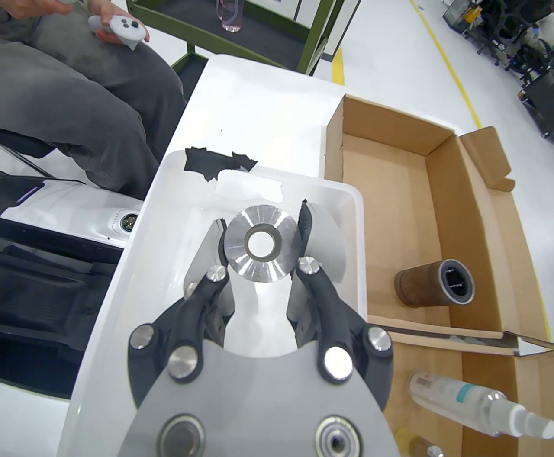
(1) What distance separates the white tray at [146, 207] from the silver metal disc at [239, 259], in cm? Digits only.
Solution: 11.1
(2) What is the Euclidean distance between point [407, 324] and point [429, 348], in cm? Digits only.
Solution: 11.4
(3) Checking: how far is the silver metal disc at [239, 259] from my camera right now, in cm? Digits only.
Solution: 10.7
(4) Need the camera-distance difference: point [429, 348] minus point [407, 324]. I need it in cm. Digits only.
Solution: 5.7
